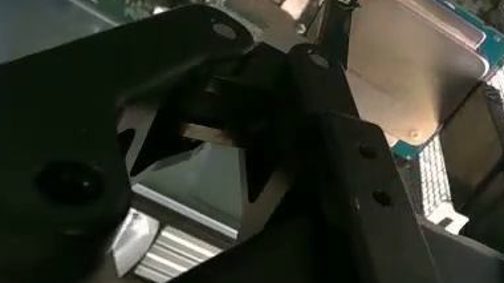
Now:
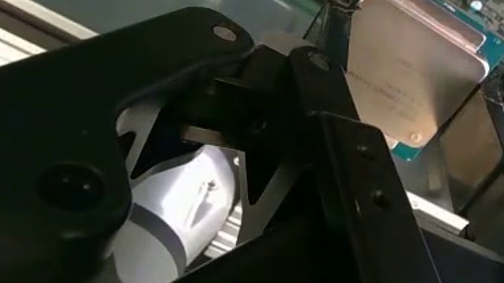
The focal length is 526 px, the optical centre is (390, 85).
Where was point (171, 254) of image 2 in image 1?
hidden
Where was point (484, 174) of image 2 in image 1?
on the gripper
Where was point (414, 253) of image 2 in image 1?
on the gripper
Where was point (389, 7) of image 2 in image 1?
moved
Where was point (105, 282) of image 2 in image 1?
on the gripper
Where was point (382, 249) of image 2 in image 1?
on the gripper
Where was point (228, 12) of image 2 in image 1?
hidden
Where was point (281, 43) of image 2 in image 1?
on the gripper
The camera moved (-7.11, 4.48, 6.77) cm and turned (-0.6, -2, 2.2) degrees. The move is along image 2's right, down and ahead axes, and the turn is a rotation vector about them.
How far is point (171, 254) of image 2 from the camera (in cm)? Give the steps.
Match in image 1: hidden, so can't triangulate
Estimated depth: about 39.5 cm
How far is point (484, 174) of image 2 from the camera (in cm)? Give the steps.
Match in image 1: it moves with the camera, so can't triangulate
Estimated depth: about 12.9 cm
